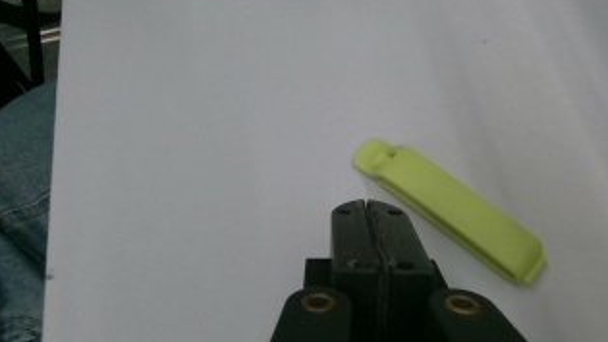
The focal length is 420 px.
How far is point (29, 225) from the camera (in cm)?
24.8
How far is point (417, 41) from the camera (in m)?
0.167
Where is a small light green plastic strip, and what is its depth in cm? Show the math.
Pixel: (475, 225)
Opposite edges: (366, 142), (540, 271)
Size in pixels = √((540 − 366)² + (271 − 142)²) = 217 px
Actual size ≈ 6.7 cm
Distance from the camera = focal length × actual size / size in pixels = 420 × 6.7 / 217 = 13.0 cm
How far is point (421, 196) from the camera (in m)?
0.129
